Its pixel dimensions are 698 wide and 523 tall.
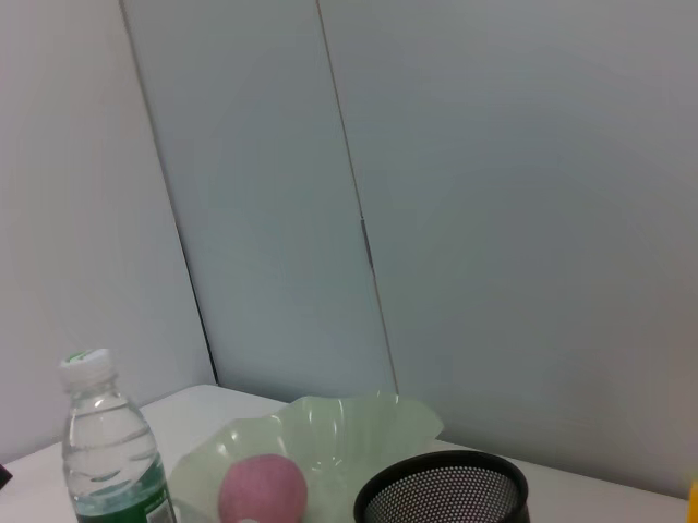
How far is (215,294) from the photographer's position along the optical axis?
35.69 inches

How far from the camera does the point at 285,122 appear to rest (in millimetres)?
682

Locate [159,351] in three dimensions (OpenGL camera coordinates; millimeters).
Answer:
(-271, -122, -914)

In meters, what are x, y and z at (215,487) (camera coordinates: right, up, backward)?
(-0.114, -0.182, -0.539)

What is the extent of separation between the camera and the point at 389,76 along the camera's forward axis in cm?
55.6

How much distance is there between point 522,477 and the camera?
0.314m

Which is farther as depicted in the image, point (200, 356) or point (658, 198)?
point (200, 356)

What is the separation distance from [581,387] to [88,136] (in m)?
0.669

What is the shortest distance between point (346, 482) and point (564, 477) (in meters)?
0.177

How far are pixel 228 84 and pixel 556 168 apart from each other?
0.420m

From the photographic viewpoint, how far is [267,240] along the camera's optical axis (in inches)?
30.19

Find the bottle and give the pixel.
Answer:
(110, 463)

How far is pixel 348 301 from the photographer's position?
68.2 cm

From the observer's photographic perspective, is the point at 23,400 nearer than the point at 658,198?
No

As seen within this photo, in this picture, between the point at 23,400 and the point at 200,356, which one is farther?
the point at 200,356

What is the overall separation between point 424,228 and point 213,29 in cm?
35.5

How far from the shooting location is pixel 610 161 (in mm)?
432

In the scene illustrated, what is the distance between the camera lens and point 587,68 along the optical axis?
42.7 centimetres
